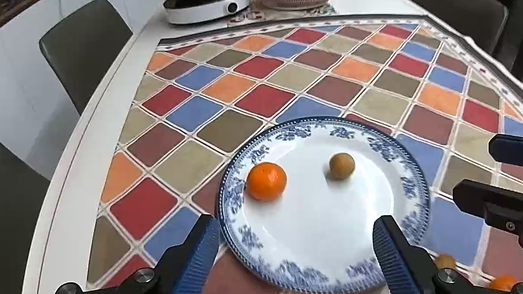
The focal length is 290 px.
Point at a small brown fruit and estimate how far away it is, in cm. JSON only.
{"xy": [341, 163], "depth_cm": 29.7}
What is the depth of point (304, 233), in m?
0.260
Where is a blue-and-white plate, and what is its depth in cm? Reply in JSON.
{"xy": [308, 242], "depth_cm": 25.3}
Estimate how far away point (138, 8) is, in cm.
154.4
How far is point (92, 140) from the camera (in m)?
0.370
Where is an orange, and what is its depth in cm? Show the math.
Position in the image: (266, 178)
Endpoints: (259, 200), (273, 163)
Span in pixels = √((273 - 259)² + (200 - 163)²) = 40 px
Physical span ≈ 3.9 cm
Depth = focal length · physical span / span in pixels = 290 · 3.9 / 40 = 28.3 cm
